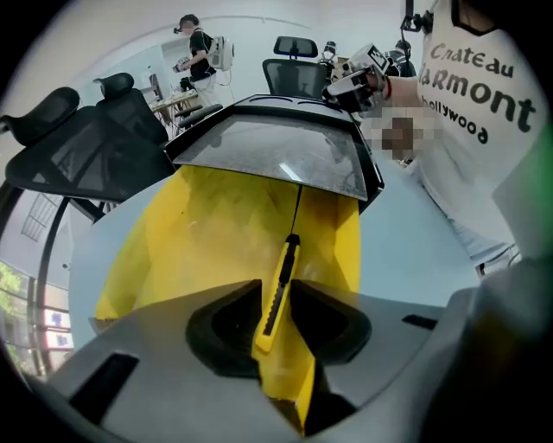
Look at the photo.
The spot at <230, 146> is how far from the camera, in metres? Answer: 0.128 metres
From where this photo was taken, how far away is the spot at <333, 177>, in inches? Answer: 4.1 inches
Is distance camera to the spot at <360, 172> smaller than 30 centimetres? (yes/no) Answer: yes
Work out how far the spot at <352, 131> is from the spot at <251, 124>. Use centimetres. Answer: 13.0 centimetres
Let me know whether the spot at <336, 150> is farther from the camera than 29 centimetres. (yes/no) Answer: no
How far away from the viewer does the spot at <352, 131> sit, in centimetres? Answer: 13.7 centimetres
